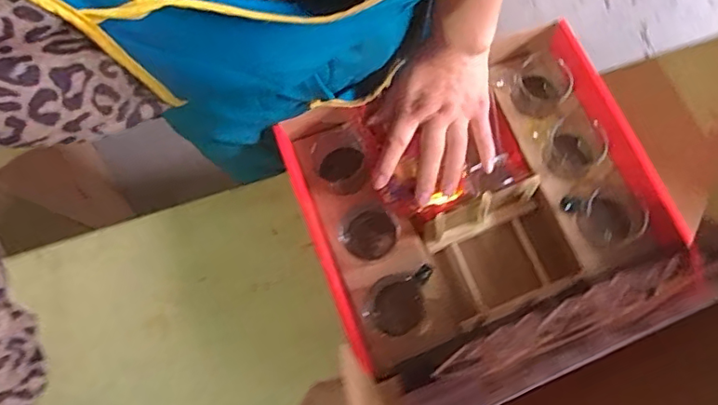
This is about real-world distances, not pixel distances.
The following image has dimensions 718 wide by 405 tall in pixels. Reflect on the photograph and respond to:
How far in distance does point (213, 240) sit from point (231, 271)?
4.2 cm

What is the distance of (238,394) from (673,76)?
0.647m

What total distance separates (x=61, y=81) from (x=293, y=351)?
44.2cm

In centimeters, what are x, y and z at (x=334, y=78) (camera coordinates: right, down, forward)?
(-2.1, -11.5, 50.8)

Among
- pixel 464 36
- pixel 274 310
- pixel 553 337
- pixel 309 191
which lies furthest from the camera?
pixel 274 310

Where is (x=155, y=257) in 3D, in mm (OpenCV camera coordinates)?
(-229, 61, 674)

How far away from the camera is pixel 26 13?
230mm

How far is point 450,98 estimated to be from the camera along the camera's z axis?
0.541m

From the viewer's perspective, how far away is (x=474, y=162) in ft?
1.928

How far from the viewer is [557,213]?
0.574 meters

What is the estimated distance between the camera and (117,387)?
64.1 cm

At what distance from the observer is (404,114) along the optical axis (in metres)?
0.554

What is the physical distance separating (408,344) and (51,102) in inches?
15.29

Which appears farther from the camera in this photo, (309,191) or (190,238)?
(190,238)

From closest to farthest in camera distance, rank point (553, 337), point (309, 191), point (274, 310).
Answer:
1. point (553, 337)
2. point (309, 191)
3. point (274, 310)

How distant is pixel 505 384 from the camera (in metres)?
0.379

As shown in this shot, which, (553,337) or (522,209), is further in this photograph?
(522,209)

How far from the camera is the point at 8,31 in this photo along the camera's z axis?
229mm

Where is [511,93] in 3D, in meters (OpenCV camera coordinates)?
(0.177, -0.126, 0.613)

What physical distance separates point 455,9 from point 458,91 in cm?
8.3

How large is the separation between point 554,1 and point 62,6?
1.515 metres

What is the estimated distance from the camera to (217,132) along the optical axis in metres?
0.578
